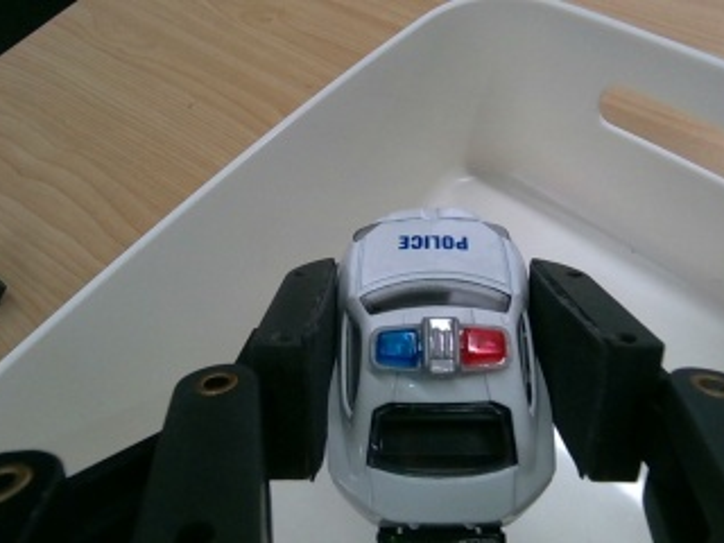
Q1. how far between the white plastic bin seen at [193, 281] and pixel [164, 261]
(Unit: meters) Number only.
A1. 0.015

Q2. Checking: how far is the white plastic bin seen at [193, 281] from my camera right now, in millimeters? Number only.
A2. 173

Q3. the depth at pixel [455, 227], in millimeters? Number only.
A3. 100

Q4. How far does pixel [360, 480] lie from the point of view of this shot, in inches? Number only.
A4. 3.2

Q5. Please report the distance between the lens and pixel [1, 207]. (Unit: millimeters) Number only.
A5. 304

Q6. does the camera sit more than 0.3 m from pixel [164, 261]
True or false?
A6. False.

